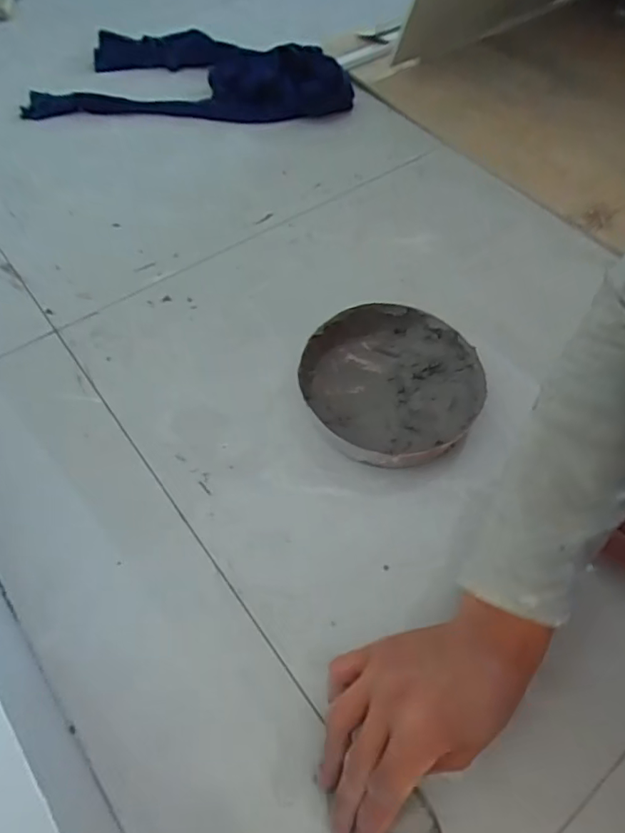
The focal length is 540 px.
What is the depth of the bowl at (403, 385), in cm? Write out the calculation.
Opposite edges: (298, 385), (486, 385)
Physical size ≈ 17.9 cm
Size in pixels = 486 - 298 = 188 px
Distance = focal length × physical size / size in pixels = 540 × 17.9 / 188 = 51.4 cm
